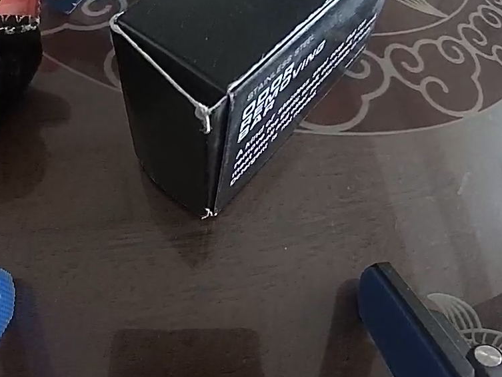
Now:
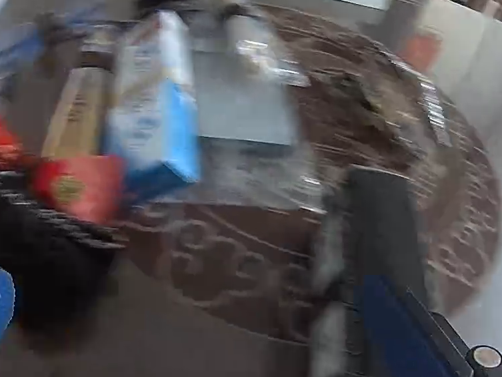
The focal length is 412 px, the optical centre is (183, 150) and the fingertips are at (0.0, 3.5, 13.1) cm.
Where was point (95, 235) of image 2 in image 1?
[10, 24]
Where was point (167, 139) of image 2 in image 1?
out of view
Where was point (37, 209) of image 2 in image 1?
out of view
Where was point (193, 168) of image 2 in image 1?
out of view
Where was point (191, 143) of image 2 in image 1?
out of view
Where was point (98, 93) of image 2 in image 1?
out of view
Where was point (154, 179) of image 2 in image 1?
out of view
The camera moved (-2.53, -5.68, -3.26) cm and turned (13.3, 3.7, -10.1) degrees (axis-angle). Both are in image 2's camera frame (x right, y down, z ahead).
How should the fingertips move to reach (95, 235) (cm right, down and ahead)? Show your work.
Same point in image 1: (10, 24)
Lens distortion: too large to triangulate
Depth ~ 15.7 cm
Right of the camera ~ -3.5 cm
Down from the camera ~ 3.3 cm
Offset = (right, down, depth) - fingertips = (-3.5, 3.3, 15.7) - (0.0, 3.5, 13.1) = (-3.5, -0.2, 2.6) cm
Between the fingers? no
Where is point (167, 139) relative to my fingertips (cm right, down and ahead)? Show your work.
Same point in image 1: out of view, so can't triangulate
Depth ~ 18.6 cm
Right of the camera = (x - centre x) * depth / focal length = (167 - 183) * 18.6 / 412 = -0.7 cm
Down from the camera = (y - centre y) * depth / focal length = (139 - 150) * 18.6 / 412 = -0.5 cm
Offset = (right, down, depth) - fingertips = (-0.7, -0.5, 18.6) - (0.0, 3.5, 13.1) = (-0.7, -4.0, 5.5) cm
Between the fingers? no
